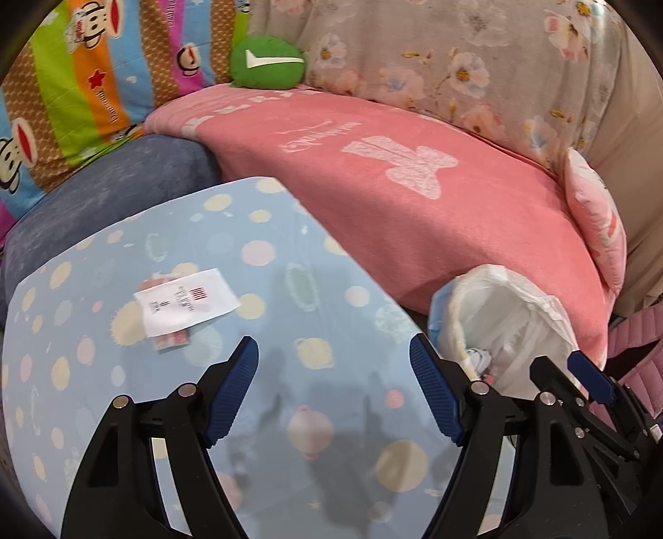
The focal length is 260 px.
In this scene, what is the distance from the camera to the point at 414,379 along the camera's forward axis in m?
0.238

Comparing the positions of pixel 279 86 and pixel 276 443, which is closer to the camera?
pixel 276 443

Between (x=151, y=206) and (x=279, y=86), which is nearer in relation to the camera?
(x=151, y=206)

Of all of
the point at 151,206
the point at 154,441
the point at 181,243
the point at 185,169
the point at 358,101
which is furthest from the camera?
the point at 358,101

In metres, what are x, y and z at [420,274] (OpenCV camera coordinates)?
(0.160, 0.010, 0.444)

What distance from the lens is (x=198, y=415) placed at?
63 millimetres

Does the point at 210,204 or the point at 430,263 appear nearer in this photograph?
the point at 210,204

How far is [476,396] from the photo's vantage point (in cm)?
6.8

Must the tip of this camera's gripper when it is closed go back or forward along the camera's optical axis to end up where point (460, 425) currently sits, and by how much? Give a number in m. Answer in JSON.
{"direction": "back", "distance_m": 0.069}

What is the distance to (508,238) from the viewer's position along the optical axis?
367 mm

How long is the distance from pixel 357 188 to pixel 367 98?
0.781 meters

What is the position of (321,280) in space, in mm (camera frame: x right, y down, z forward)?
(-13, 13, 312)

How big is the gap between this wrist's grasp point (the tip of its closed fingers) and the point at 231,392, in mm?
62

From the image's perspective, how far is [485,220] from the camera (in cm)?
38.7

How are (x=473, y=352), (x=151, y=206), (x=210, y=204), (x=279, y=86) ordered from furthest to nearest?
(x=279, y=86)
(x=151, y=206)
(x=473, y=352)
(x=210, y=204)

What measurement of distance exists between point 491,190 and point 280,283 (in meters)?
0.490

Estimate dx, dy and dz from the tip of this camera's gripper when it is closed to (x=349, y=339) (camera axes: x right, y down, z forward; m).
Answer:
(0.018, 0.040, 0.132)

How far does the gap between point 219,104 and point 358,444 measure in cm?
95.4

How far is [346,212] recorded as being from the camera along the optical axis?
1.490 feet

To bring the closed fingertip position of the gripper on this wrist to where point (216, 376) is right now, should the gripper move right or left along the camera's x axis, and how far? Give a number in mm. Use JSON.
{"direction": "left", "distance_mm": 42}

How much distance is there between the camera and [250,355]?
4.09 inches

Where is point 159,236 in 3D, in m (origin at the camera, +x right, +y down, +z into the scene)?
(-0.264, -0.049, 0.323)

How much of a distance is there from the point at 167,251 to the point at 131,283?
2.83 inches

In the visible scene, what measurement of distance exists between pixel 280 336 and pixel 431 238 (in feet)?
0.931

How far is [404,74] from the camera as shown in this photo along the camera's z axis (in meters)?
0.740

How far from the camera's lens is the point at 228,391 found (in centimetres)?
7.9

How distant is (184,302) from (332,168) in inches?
12.92
